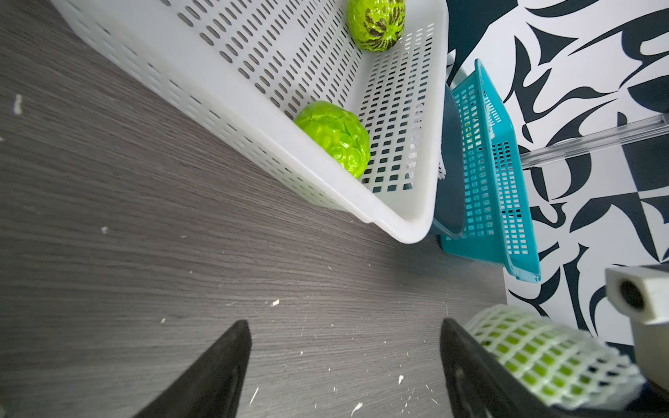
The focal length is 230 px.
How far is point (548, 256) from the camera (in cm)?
65.5
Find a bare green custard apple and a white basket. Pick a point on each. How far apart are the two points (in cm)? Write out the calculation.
Bare green custard apple: at (375, 16), depth ≈ 27.6 cm
White basket: at (238, 60), depth ≈ 19.9 cm
Difference across the image ≈ 15.7 cm
Depth difference = 27.6 - 19.9 = 7.7 cm
Total distance = sqrt(difference across the image^2 + depth difference^2) = sqrt(15.7^2 + 7.7^2) = 17.5 cm
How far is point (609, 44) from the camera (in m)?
0.445
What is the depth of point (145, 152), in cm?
14.6
